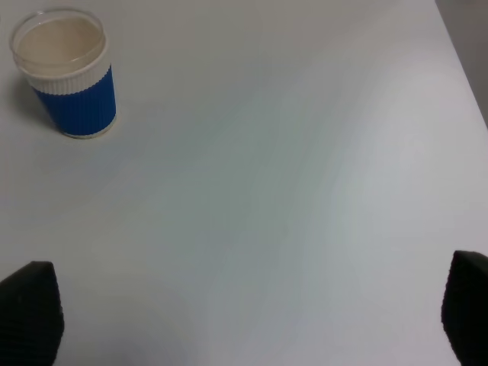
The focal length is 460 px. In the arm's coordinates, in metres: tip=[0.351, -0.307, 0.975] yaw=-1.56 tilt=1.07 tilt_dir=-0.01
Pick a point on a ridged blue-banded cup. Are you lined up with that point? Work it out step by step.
Ridged blue-banded cup: pixel (59, 43)
Where the gripper would land if lowered vertically: below the picture
Gap right in the picture ≈ -0.148 m
Gap up in the picture ≈ 0.283 m
Picture right, in the arm's axes = (cos(yaw), sin(yaw)) = (cos(-1.56), sin(-1.56)) = (0.011, -1.000)
Picture up, in the arm's axes = (-sin(yaw), cos(yaw)) = (1.000, 0.011)
Move = gap right × picture right + gap up × picture up = -0.148 × (0.011, -1.000) + 0.283 × (1.000, 0.011) = (0.281, 0.151) m
Goal = tip + move = (0.351, -0.307) + (0.281, 0.151) = (0.632, -0.156) m
Distance to move = √(0.281² + 0.151²) = 0.319 m
Lined up (within 0.02 m)? 0.319 ≥ 0.02, so no
